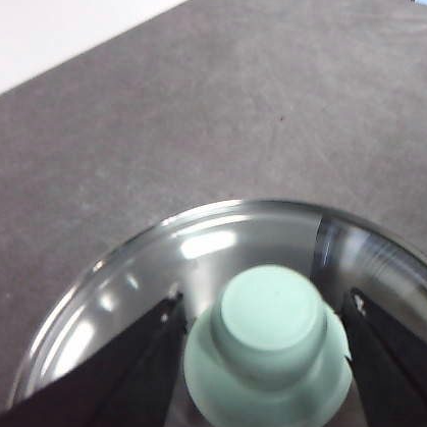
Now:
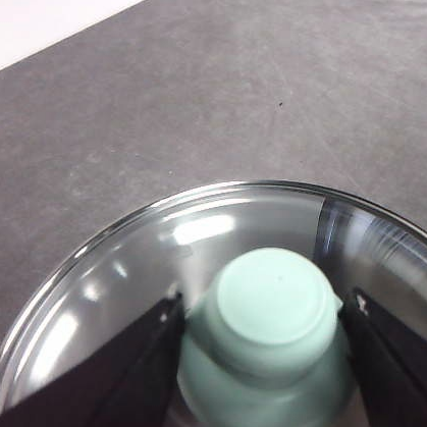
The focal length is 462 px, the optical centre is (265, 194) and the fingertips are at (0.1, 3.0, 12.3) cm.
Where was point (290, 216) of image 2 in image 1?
[290, 232]
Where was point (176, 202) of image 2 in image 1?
[184, 220]
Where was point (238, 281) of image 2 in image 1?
[240, 296]
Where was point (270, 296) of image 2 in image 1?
[268, 308]
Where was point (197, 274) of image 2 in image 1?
[202, 285]
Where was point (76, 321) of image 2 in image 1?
[92, 329]
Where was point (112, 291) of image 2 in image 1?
[125, 301]
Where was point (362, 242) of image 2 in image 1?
[357, 256]
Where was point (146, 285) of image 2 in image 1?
[154, 294]
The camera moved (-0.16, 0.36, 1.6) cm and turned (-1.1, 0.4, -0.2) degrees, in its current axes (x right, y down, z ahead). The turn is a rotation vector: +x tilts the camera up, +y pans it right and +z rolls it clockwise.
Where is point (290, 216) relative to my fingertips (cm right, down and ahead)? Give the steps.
In image 1: (290, 232)
Lens distortion: small
Corrected for the turn = (290, 232) rotated by (1.1, -0.4, 0.2) degrees = (287, 223)
Shift in y = 223 − 216 = 7 px, too small to triangulate
Depth ≈ 18.8 cm
Right of the camera = (x − centre x) × depth / focal length = (290 − 265) × 18.8 / 462 = 1.0 cm
Down from the camera = (y − centre y) × depth / focal length = (216 − 194) × 18.8 / 462 = 0.9 cm
Offset = (right, down, depth) − fingertips = (1.0, 0.9, 18.8) − (0.1, 3.0, 12.3) = (0.9, -2.1, 6.5) cm
Between the fingers? no
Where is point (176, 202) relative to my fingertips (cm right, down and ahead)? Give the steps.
In image 1: (184, 220)
Lens distortion: small
Corrected for the turn = (184, 220) rotated by (1.1, -0.4, 0.2) degrees = (181, 211)
Shift in y = 211 − 202 = 9 px, too small to triangulate
Depth ≈ 18.1 cm
Right of the camera = (x − centre x) × depth / focal length = (176 − 265) × 18.1 / 462 = -3.5 cm
Down from the camera = (y − centre y) × depth / focal length = (202 − 194) × 18.1 / 462 = 0.3 cm
Offset = (right, down, depth) − fingertips = (-3.5, 0.3, 18.1) − (0.1, 3.0, 12.3) = (-3.6, -2.7, 5.8) cm
Between the fingers? no
